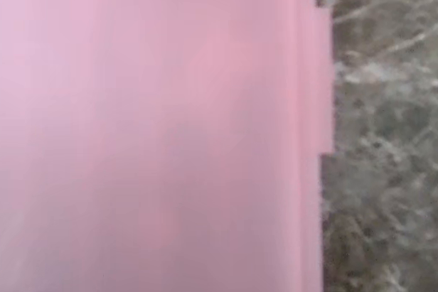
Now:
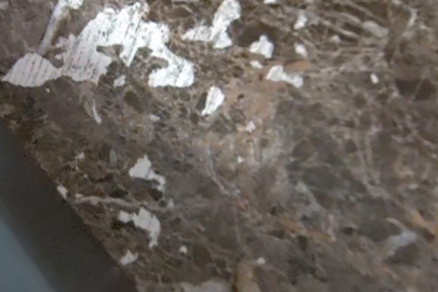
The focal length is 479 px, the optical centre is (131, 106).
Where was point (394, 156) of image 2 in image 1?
out of view
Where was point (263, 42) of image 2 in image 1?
out of view
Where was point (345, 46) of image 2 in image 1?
out of view
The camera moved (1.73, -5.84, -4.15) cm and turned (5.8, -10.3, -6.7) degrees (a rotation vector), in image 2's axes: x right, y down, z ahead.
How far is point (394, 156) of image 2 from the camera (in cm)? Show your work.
Same point in image 1: out of view, so can't triangulate
Estimated depth ≈ 13.8 cm
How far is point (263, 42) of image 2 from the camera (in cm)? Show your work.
Same point in image 1: out of view, so can't triangulate
Estimated depth ≈ 15.2 cm
